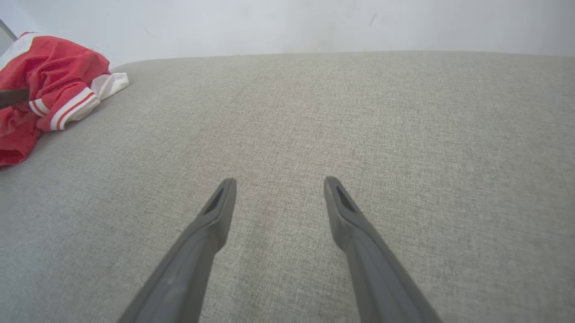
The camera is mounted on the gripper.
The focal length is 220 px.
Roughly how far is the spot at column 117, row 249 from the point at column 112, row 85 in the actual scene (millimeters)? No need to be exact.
Approx. 299mm.
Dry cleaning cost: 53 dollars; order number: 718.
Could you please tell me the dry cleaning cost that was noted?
The dry cleaning cost is 53 dollars.
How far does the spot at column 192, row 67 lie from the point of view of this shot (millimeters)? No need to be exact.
Approx. 338mm.
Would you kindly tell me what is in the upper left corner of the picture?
It is a crumpled red piece of clothing with white trim.
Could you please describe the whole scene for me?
A crumpled red garment with white striped trim lies at the upper left, with something dark across it at the left edge. The rest of the grey, woven-looking surface is mostly empty, with a pale wall-like area behind it. Two grey gripper fingers reach in from the bottom.
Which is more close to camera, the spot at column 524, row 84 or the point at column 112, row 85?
The spot at column 524, row 84.
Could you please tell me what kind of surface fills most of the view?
It is a flat grey surface with a woven, fabric-like texture.
